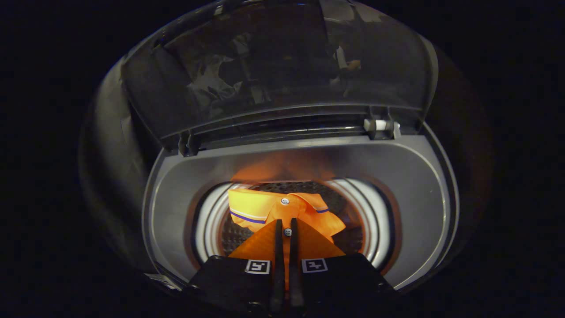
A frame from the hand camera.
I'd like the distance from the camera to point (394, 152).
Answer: Estimated at 10 cm.
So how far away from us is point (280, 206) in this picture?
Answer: I'd say 14 cm.
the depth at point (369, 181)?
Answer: I'd say 14 cm.
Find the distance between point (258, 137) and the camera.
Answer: Depth: 13 cm.
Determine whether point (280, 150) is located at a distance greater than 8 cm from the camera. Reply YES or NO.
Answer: YES.
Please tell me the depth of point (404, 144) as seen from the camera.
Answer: It's about 9 cm away.
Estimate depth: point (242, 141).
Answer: 13 cm, roughly.
